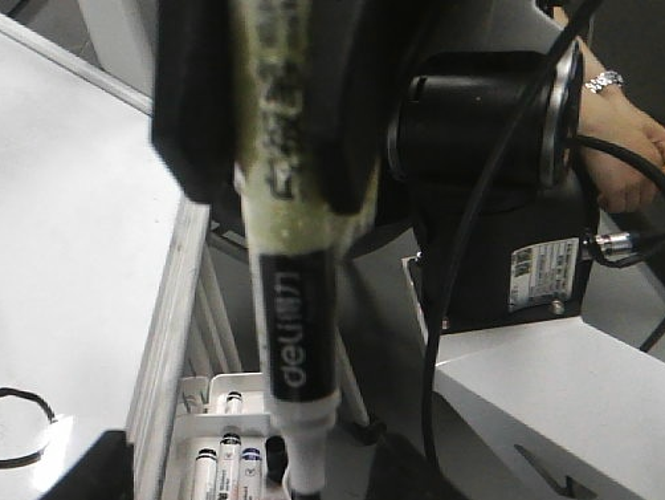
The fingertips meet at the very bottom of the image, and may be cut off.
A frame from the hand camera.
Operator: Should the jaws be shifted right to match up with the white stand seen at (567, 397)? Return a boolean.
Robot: True
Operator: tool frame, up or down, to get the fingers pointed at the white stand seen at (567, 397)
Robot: Down.
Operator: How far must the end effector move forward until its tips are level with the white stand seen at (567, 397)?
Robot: Around 24.3 cm.
